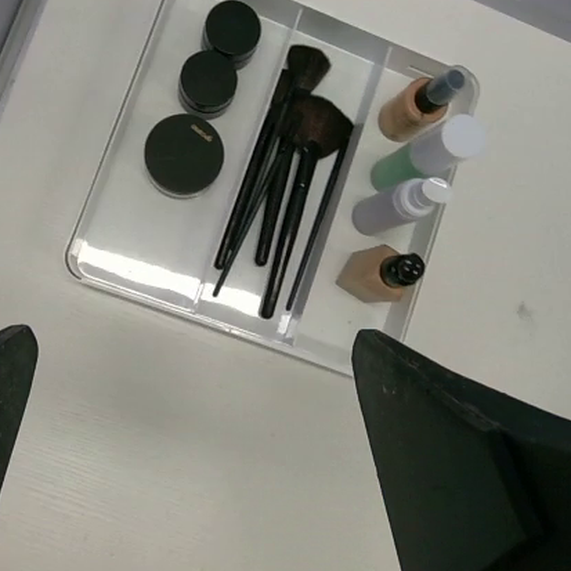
<question>Tell me if the small round jar seen at [234, 28] would slide into a 3 cm opening without touching the sides. (Y/N)</question>
<answer>N</answer>
<question>Along the viewing direction, how far away is the tan bottle seen at [420, 104]?</question>
<answer>41.1 cm</answer>
<question>Checking: how far is the white tray seen at [144, 245] from the tan bottle seen at [420, 104]?</question>
<answer>24.1 cm</answer>
<question>What's the depth of the white tray in this frame?</question>
<answer>43.6 cm</answer>
